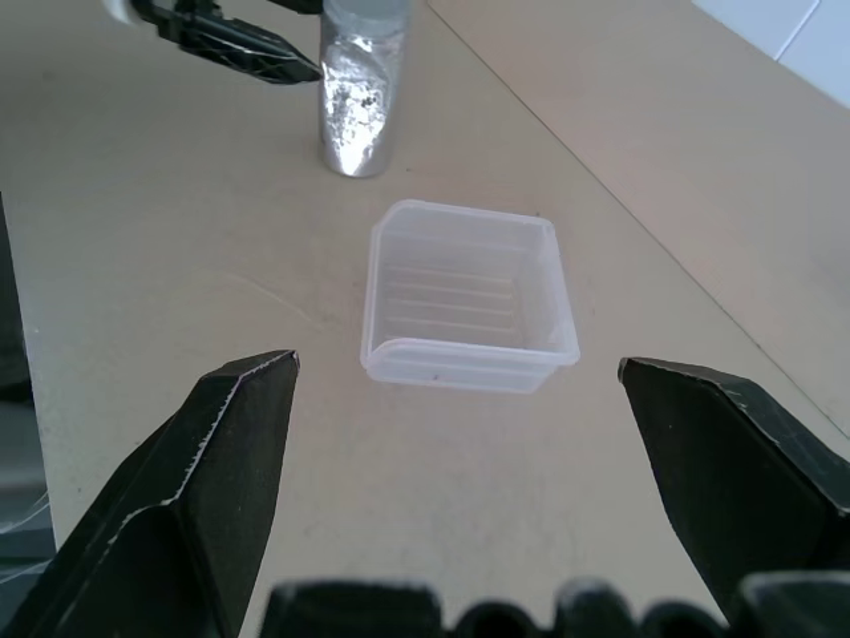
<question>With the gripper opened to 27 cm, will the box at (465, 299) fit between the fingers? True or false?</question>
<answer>True.</answer>
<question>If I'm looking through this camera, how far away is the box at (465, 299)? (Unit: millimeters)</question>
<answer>319</answer>
